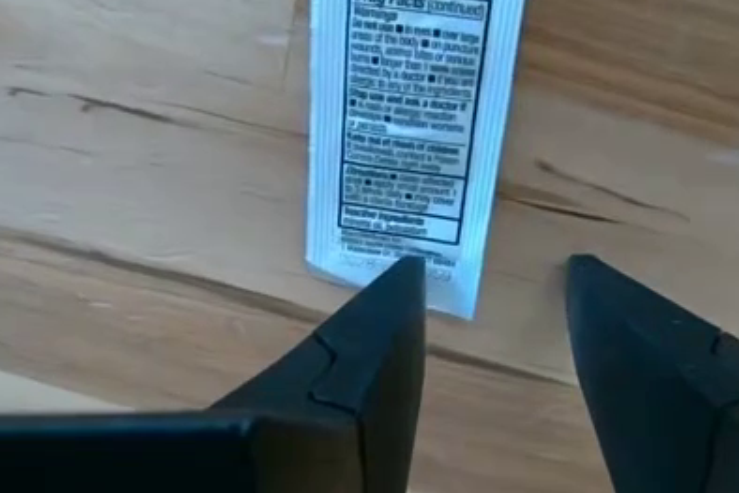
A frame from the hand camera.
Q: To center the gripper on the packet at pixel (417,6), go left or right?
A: Left.
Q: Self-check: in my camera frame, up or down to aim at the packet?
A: Up.
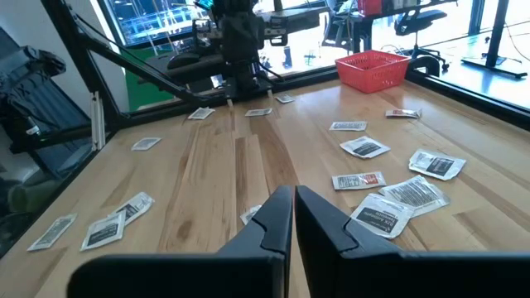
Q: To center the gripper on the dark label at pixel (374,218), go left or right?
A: Right.
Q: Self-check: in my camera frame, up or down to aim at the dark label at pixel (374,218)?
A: Down.
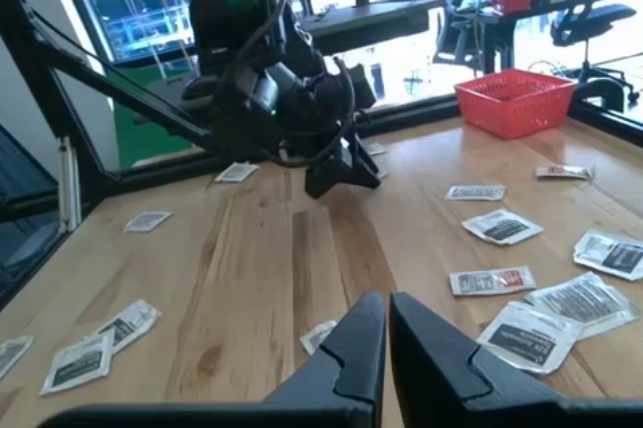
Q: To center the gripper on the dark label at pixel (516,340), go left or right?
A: Right.
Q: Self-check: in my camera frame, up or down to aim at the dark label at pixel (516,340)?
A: Down.
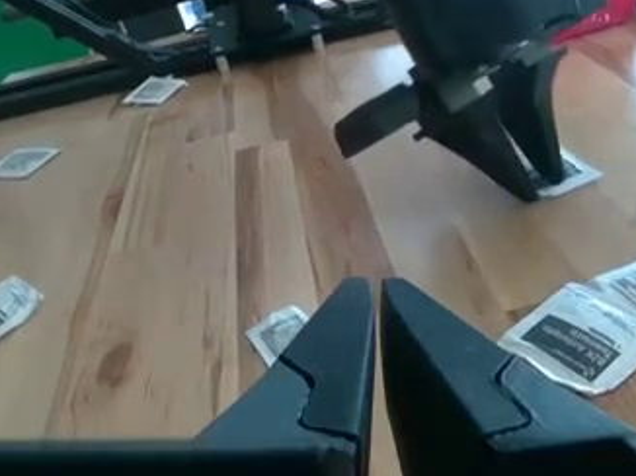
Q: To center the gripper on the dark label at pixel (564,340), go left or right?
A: Right.
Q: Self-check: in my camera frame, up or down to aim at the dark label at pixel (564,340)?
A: Down.
